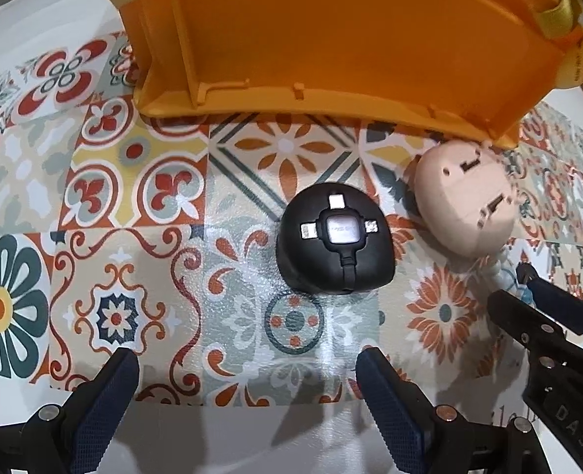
3D dist the beige dome-shaped toy at (465, 198) to the patterned tile mat at (103, 230): 0.198 meters
proximity winner the orange plastic bin at (325, 23) vs the beige dome-shaped toy at (465, 198): the orange plastic bin
point (129, 189) camera distance: 0.153 meters
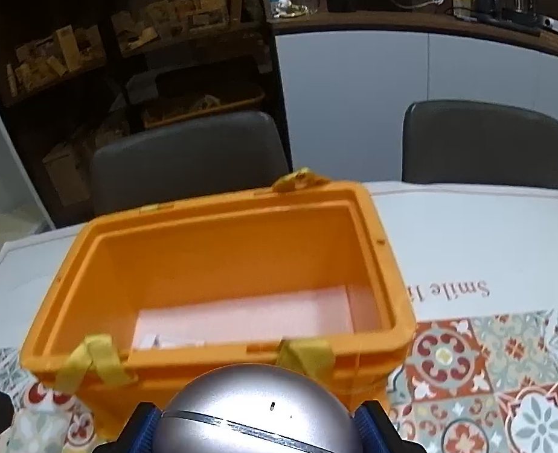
3D dist the patterned runner at (543, 418) to point (73, 385): 0.431 meters
proximity winner point (261, 386) vs point (232, 124): point (261, 386)
the patterned runner at (543, 418) camera distance: 0.269 meters
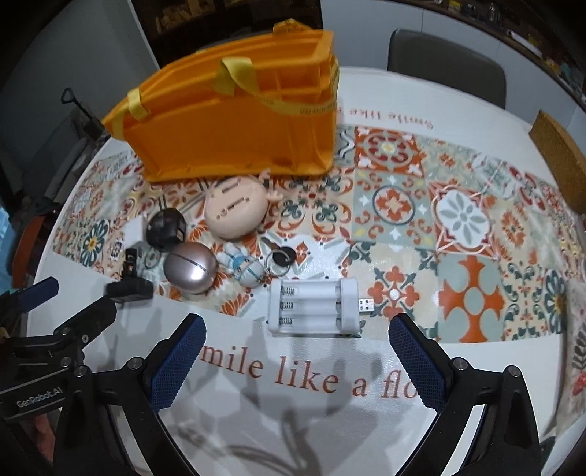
3D dist the patterned runner at (465, 220) to the white battery charger at (313, 306): 0.203 meters
proximity winner the patterned runner at (465, 220) vs point (192, 188): the patterned runner at (465, 220)
the white battery charger at (313, 306) camera distance: 0.191 meters
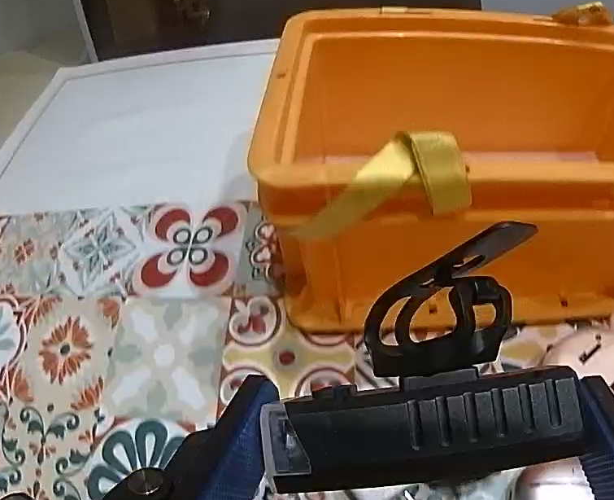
3D dist the black clip-on holder at (429, 410) to point (98, 292): 0.356 meters
proximity winner the black clip-on holder at (429, 410) vs point (82, 133): the black clip-on holder at (429, 410)
point (432, 127) camera distance: 0.404 meters
